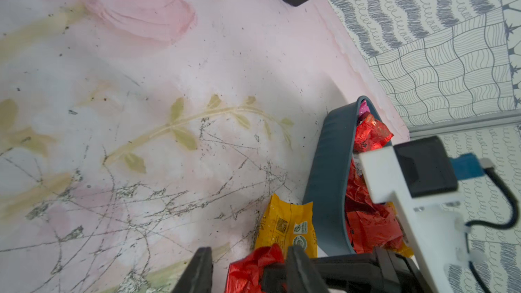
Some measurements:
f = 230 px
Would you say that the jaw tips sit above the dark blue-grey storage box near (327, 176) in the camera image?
no

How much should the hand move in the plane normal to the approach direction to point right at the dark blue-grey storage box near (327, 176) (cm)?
right by 10.5; down by 10.9

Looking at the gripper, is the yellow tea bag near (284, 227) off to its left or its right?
right

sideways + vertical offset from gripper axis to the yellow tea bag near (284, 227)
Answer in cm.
right by 3.7; down by 11.5

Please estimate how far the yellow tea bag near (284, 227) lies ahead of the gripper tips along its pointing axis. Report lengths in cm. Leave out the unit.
11.6

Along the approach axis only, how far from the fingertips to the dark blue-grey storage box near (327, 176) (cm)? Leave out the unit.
19.0

